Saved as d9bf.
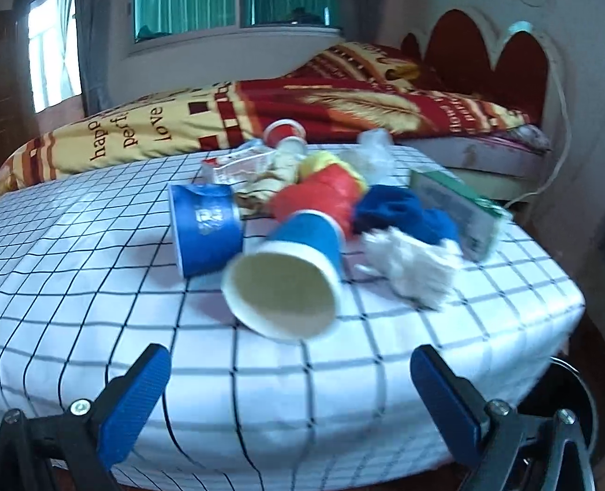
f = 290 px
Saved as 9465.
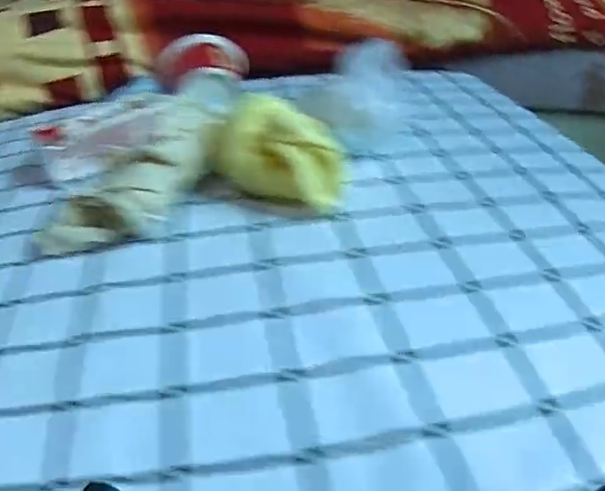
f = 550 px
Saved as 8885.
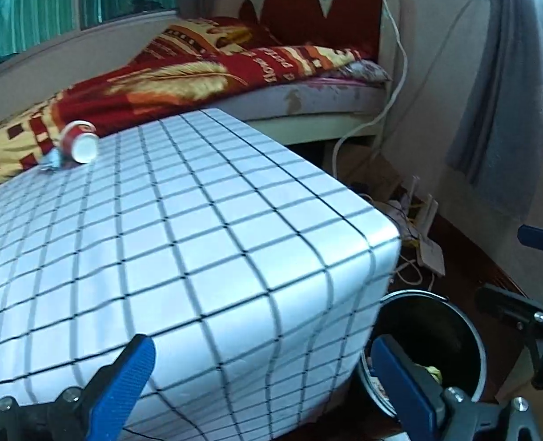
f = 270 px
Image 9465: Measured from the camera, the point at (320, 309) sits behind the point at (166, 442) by 6.0 cm.
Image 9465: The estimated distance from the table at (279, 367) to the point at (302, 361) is 0.9 cm.
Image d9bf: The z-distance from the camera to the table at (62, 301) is 19.6 cm.
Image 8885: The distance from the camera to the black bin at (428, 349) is 42.8 cm.
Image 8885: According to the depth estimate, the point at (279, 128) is 80.1 cm from the camera.
